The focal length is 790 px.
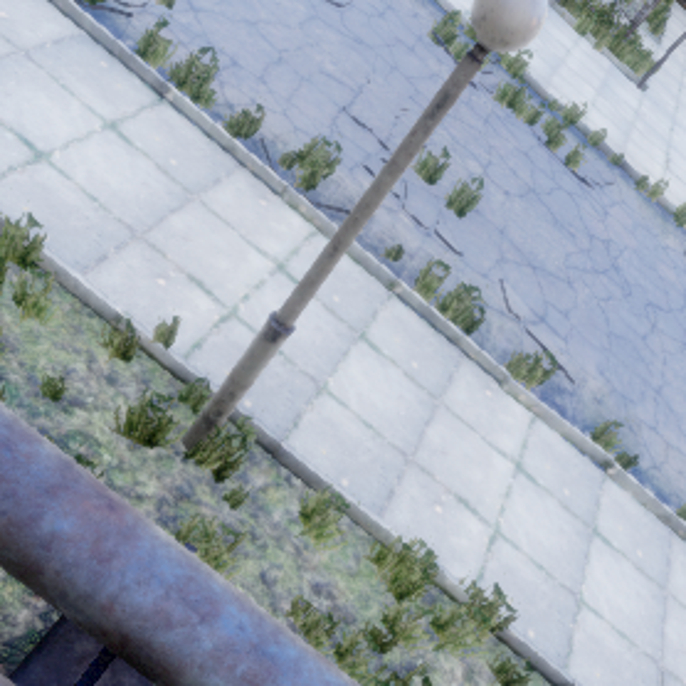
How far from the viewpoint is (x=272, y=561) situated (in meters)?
5.32

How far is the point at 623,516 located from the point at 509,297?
296cm

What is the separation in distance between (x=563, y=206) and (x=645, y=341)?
271cm

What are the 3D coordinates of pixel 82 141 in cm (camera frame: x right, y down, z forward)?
(-231, -169, 730)

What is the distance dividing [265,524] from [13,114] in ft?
13.6

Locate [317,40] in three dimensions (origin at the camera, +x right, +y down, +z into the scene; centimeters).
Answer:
(-40, -393, 1174)

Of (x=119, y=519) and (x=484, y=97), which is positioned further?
(x=484, y=97)

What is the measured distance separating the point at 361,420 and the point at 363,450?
0.33m

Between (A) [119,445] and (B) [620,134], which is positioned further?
(B) [620,134]

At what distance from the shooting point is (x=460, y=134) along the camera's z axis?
1254 cm

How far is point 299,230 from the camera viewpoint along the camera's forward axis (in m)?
8.35

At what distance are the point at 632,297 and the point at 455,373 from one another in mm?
5210

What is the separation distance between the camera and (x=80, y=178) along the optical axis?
6935 millimetres

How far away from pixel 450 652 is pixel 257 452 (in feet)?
6.88

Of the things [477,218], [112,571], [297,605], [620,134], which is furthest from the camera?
[620,134]

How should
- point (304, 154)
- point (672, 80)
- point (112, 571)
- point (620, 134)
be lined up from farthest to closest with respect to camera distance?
point (672, 80), point (620, 134), point (304, 154), point (112, 571)

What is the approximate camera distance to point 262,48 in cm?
1062

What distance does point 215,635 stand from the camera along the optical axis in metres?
3.25

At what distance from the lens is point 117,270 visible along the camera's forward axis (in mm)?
6433

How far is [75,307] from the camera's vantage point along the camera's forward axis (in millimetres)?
5901

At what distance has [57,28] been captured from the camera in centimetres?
828

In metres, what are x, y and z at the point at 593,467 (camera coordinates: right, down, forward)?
(2.67, 1.39, 8.56)

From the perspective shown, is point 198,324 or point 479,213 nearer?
point 198,324
